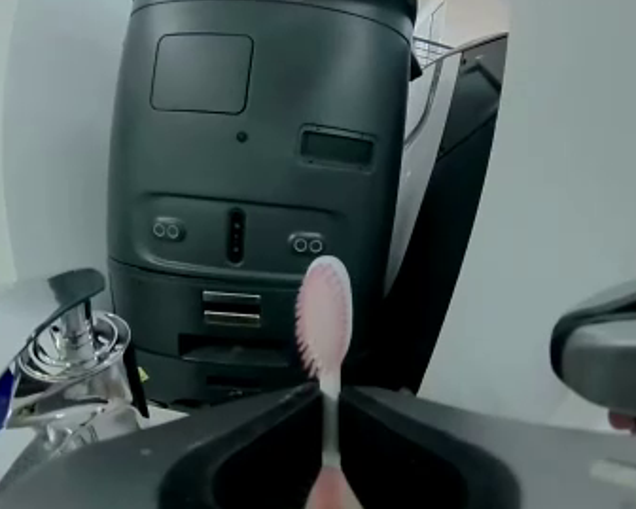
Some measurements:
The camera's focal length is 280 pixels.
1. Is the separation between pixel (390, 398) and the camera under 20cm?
Yes.
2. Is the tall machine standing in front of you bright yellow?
No, it's dark grey.
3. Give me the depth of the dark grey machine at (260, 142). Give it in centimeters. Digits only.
40.0
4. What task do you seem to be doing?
I seem to be holding a toothbrush in my gripper and moving it near a faucet.
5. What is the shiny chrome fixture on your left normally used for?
It's normally used to turn running water on and off.
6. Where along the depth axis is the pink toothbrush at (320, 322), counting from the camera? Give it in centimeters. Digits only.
8.8
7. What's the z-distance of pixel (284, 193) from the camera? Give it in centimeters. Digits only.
42.9
